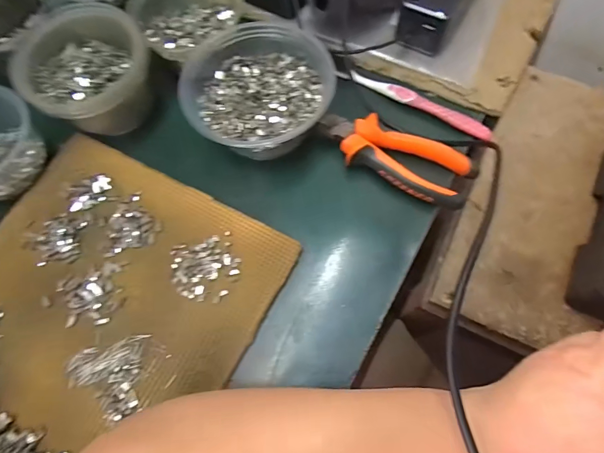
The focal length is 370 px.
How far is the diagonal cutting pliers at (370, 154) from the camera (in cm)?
34.4
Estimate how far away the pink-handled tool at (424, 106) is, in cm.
37.3
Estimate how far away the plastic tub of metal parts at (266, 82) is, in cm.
35.2
